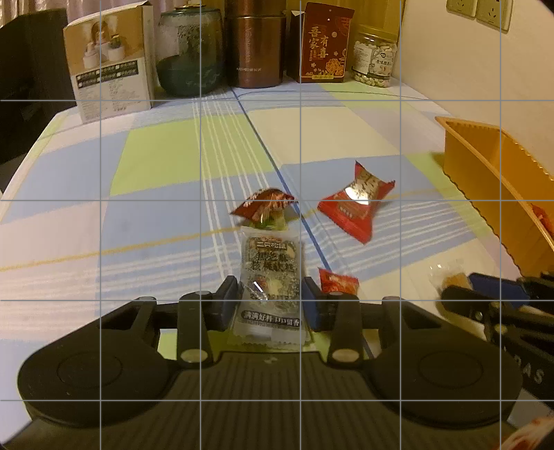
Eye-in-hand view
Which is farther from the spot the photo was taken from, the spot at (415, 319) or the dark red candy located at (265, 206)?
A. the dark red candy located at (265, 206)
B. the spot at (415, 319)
A
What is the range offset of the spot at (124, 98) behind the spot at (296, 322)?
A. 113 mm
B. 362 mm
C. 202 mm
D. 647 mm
C
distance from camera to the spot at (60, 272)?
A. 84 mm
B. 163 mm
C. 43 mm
B
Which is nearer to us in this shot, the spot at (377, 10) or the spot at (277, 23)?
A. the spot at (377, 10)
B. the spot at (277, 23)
B
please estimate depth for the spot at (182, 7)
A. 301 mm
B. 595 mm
A
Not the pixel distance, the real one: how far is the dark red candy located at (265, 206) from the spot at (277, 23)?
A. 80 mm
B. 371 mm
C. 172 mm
B
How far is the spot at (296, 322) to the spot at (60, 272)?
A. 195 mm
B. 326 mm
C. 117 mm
A
